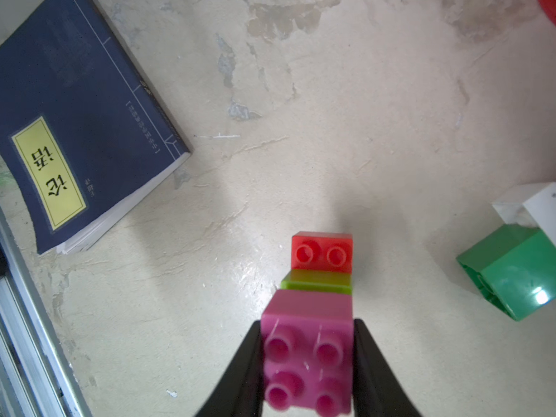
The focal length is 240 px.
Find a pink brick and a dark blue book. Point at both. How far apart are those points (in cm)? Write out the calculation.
Pink brick: at (308, 355), depth ≈ 8.3 cm
Dark blue book: at (77, 124), depth ≈ 20.2 cm
Offset in the image plane ≈ 22.2 cm
Depth offset = 20.2 − 8.3 = 11.9 cm
Straight-line distance = √(offset in the image plane² + depth offset²) = √(22.2² + 11.9²) = 25.2 cm
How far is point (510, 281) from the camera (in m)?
0.133
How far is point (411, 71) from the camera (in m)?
0.173
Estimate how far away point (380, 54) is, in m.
0.177
